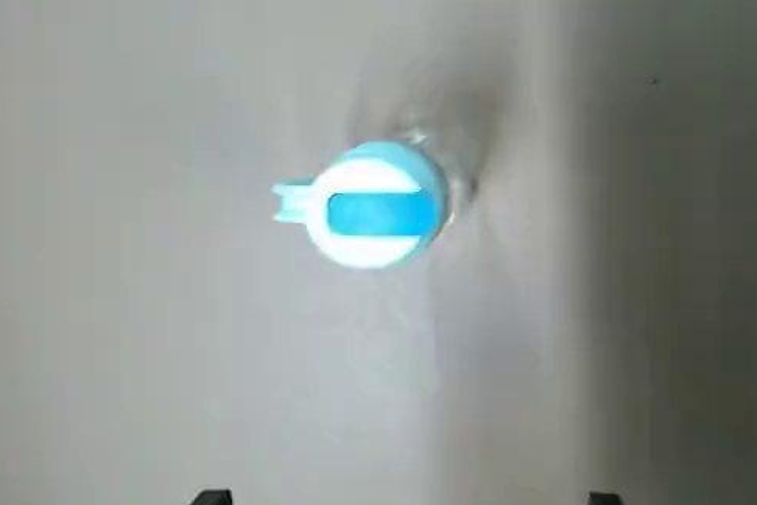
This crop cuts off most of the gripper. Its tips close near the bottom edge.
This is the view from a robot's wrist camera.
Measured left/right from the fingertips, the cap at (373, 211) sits 3cm left.
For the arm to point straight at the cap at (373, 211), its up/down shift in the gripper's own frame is 8cm up.
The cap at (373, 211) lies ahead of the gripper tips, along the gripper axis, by 15cm.
